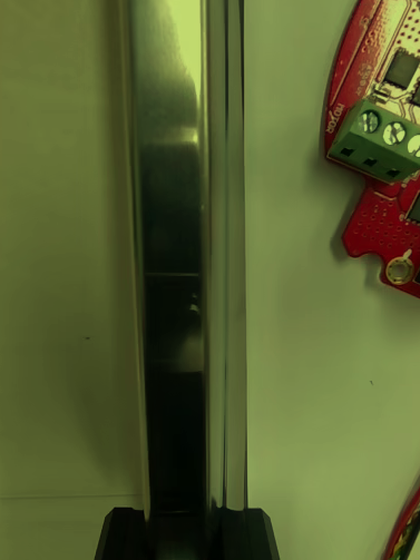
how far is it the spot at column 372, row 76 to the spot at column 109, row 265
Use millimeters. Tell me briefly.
It's about 70 millimeters.
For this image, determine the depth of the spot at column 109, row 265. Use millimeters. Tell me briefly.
Depth: 99 millimeters.
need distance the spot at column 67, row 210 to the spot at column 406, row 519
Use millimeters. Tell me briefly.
128 millimeters
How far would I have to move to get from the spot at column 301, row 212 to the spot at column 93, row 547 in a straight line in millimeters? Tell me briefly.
About 106 millimeters.
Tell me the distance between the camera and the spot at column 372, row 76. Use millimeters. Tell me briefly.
Around 98 millimeters.
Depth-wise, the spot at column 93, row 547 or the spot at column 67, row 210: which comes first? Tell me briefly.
Closer: the spot at column 67, row 210
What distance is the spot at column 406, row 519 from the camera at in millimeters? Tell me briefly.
The spot at column 406, row 519 sits about 128 millimeters away.
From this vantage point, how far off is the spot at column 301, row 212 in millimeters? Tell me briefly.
104 millimeters.
